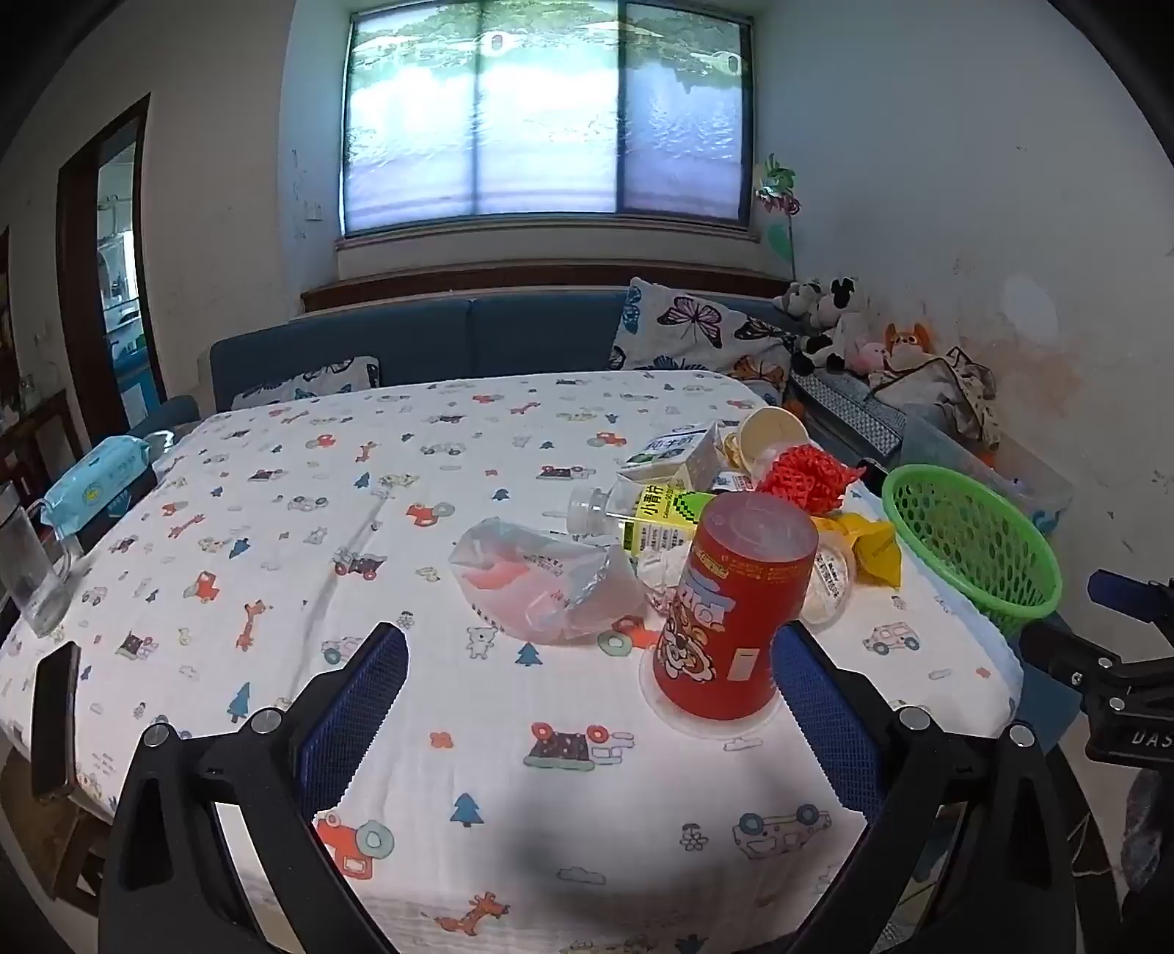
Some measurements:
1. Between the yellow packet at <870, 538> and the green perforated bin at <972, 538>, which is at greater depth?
The green perforated bin is further.
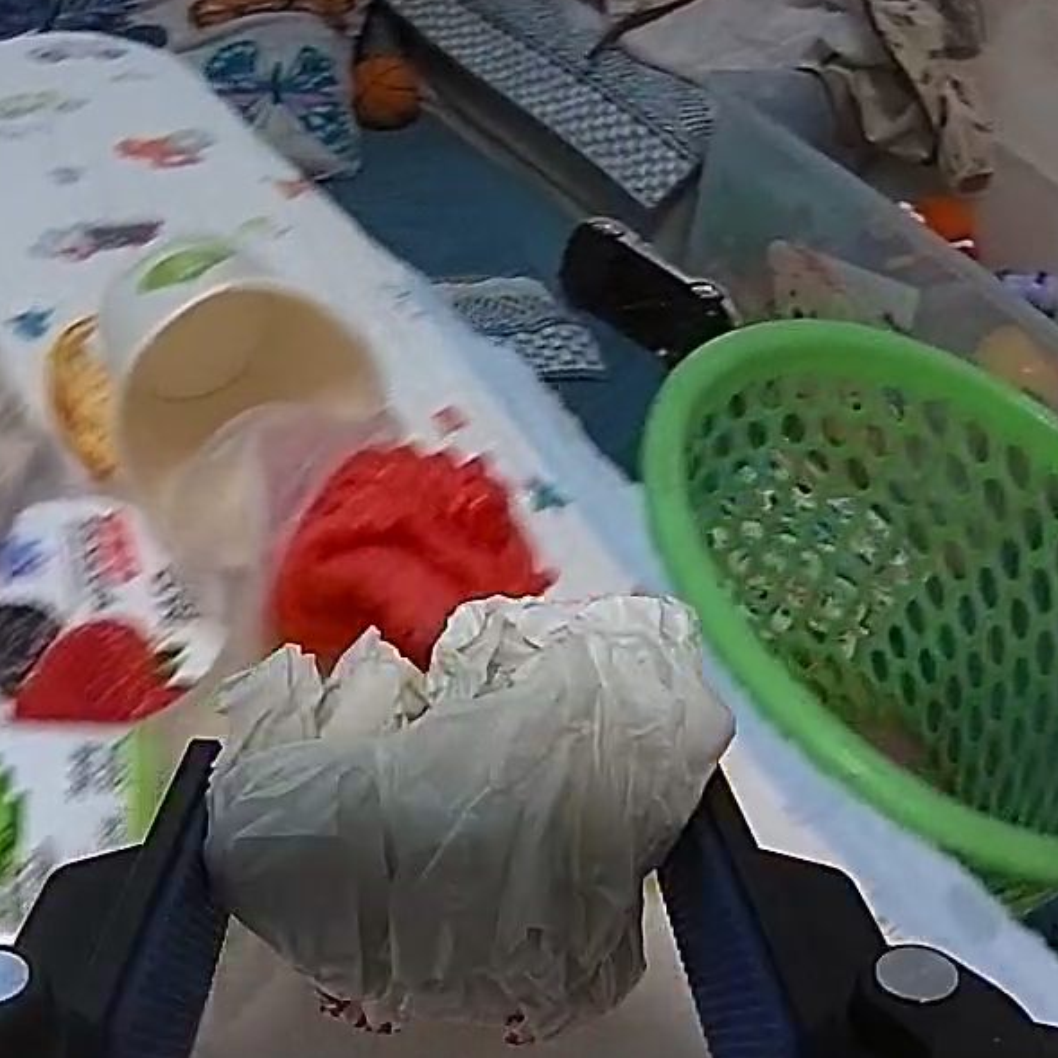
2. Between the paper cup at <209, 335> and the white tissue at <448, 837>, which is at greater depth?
The paper cup is further.
